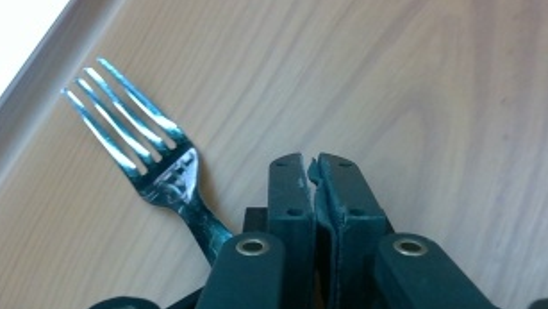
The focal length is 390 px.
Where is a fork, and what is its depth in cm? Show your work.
Position in the image: (165, 175)
Edge pixels: (130, 179), (187, 135)
Size in the image = sqrt((187 - 130)^2 + (179 - 135)^2) = 72 px
Physical size: about 2.4 cm
Distance from the camera = focal length * physical size / size in the image = 390 * 2.4 / 72 = 13.0 cm
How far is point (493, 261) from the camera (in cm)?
9.7
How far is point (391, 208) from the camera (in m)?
0.108
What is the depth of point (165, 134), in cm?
13.5
